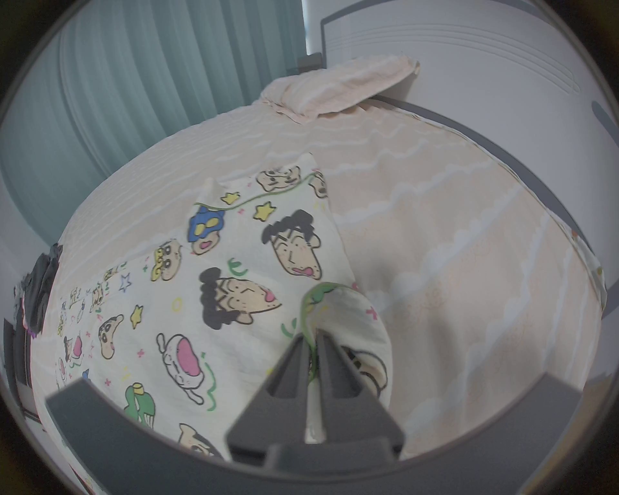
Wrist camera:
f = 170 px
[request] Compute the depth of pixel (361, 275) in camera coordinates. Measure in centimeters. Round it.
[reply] 11 cm
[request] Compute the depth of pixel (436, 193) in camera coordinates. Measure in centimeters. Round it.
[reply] 15 cm
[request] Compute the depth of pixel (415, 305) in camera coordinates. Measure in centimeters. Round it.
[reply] 10 cm
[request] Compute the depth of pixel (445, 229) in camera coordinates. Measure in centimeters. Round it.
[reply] 13 cm
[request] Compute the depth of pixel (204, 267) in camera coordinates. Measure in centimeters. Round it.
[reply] 12 cm
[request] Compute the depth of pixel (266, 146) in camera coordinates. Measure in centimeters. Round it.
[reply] 26 cm
